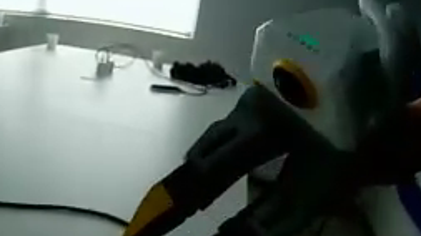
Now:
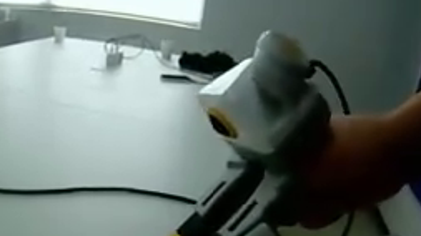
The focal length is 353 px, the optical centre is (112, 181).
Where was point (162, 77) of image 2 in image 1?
[152, 87]
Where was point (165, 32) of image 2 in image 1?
[157, 41]
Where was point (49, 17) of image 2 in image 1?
[42, 24]
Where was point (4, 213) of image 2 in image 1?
out of view
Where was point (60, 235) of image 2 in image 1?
out of view
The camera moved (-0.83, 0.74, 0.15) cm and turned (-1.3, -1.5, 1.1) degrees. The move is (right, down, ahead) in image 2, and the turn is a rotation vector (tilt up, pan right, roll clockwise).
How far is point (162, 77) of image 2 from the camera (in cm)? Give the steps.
Same point in image 1: (152, 87)
Lens distortion: too large to triangulate
Depth ≈ 130.3 cm
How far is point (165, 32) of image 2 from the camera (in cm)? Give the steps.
Same point in image 1: (157, 41)
Lens distortion: too large to triangulate
Depth ≈ 224.7 cm
